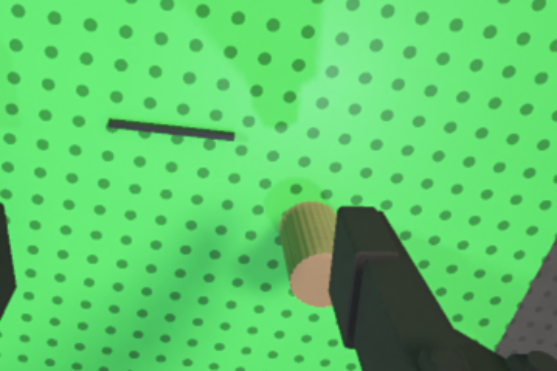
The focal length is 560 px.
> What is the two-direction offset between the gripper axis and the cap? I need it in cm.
4.1 right and 2.3 down
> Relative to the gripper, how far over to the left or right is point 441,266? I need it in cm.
9.8 right
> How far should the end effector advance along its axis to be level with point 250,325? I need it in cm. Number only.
6.0
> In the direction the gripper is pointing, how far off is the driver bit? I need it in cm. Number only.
5.5
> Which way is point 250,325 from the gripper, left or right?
right
